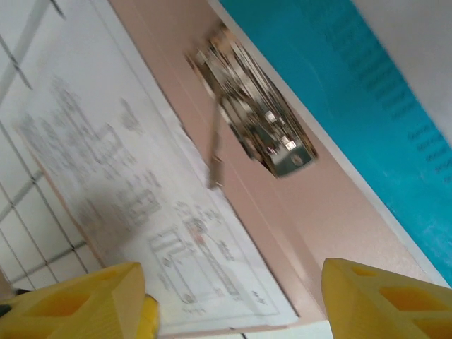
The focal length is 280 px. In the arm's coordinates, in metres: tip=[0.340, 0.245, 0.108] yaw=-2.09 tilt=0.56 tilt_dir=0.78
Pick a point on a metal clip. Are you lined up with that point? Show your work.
Metal clip: at (254, 127)
Spot straight below the gripper: (311, 186)
Error right in the image ≈ -0.037 m
Error up in the image ≈ 0.034 m
Image right, in the arm's axes = (cos(yaw), sin(yaw)) = (cos(-2.09), sin(-2.09)) = (-0.496, -0.868)
Image up, in the arm's axes = (-sin(yaw), cos(yaw)) = (0.868, -0.496)
Move = error right * image right + error up * image up = -0.037 * (-0.496, -0.868) + 0.034 * (0.868, -0.496) = (0.048, 0.015) m
New position = tip + move = (0.340, 0.245) + (0.048, 0.015) = (0.388, 0.260) m
Length of the move = sqrt(0.048^2 + 0.015^2) = 0.050 m
Lined up (within 0.02 m)? 0.050 >= 0.02, so no
